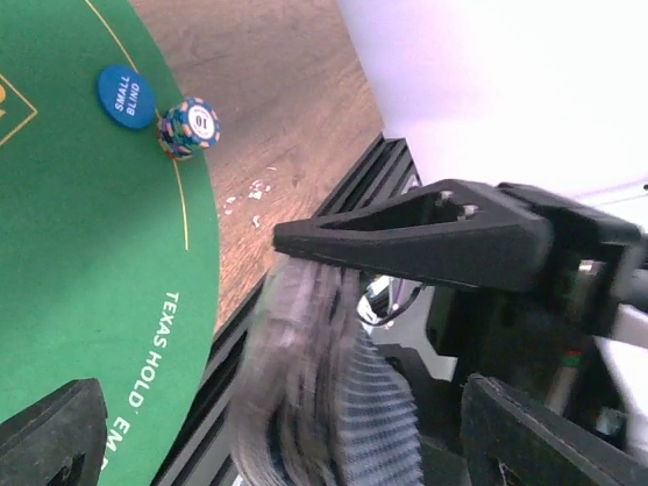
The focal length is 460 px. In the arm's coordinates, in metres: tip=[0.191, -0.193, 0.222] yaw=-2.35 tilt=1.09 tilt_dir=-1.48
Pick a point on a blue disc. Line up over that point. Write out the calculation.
Blue disc: at (125, 92)
Going straight down, the gripper lands at: (267, 404)
Gap right in the picture ≈ 0.073 m (measured in the arm's xy plane; from this camera angle, the point appears left of the landing spot)
Gap up in the picture ≈ 0.212 m
Picture right, in the arm's axes = (cos(yaw), sin(yaw)) = (cos(-2.35), sin(-2.35)) = (-0.703, -0.711)
Picture up, in the arm's axes = (-sin(yaw), cos(yaw)) = (0.711, -0.703)
Move = gap right × picture right + gap up × picture up = 0.073 × (-0.703, -0.711) + 0.212 × (0.711, -0.703) = (0.099, -0.201) m
New position = tip + move = (0.191, -0.193) + (0.099, -0.201) = (0.290, -0.394) m
Length of the move = √(0.099² + (-0.201)²) = 0.224 m
Lined up already (within 0.02 m)? 0.224 ≥ 0.02, so no
